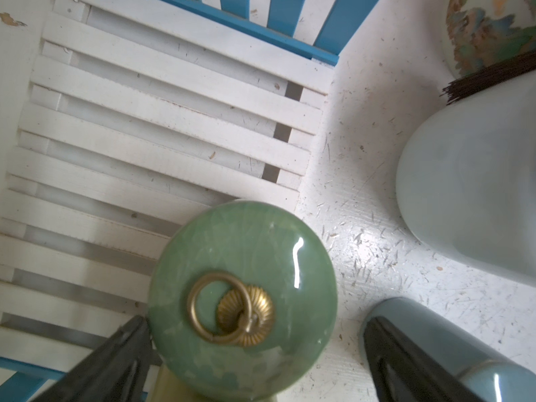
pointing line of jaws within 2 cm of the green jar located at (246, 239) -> No
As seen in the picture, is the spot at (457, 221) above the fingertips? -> Yes
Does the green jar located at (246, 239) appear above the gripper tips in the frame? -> Yes
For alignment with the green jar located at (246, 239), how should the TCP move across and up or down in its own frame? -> Left 0.5 cm and up 3.7 cm
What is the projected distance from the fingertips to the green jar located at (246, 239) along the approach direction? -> About 0.8 cm
